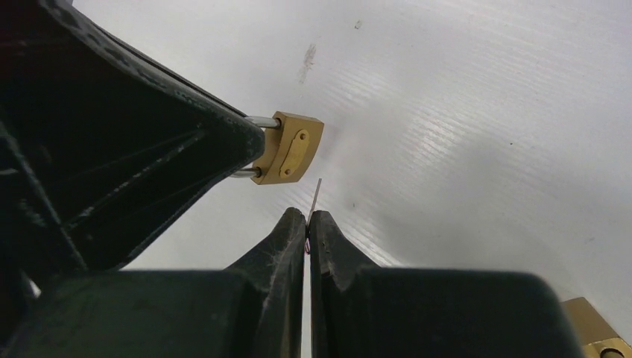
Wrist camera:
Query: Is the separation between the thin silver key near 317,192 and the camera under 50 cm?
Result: yep
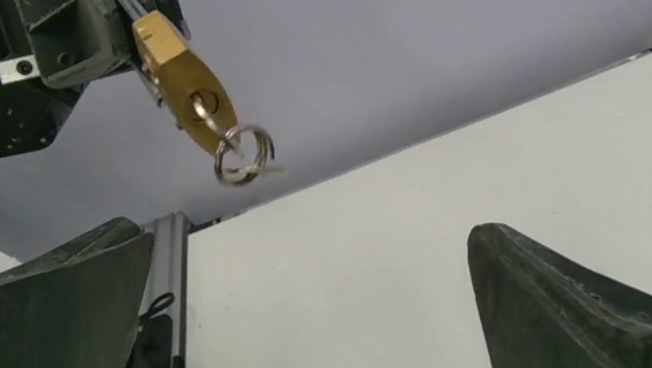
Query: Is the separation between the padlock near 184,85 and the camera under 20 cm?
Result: yep
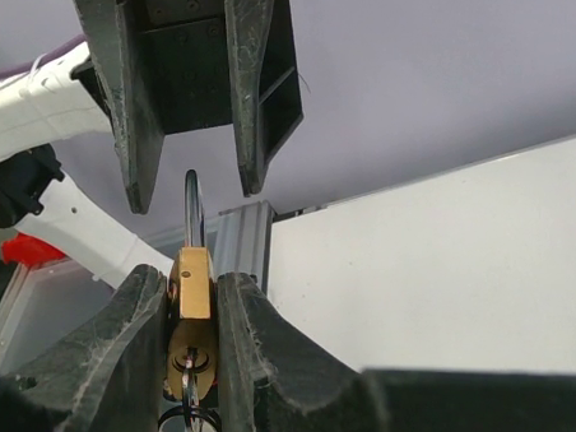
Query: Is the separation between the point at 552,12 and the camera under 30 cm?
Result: nope
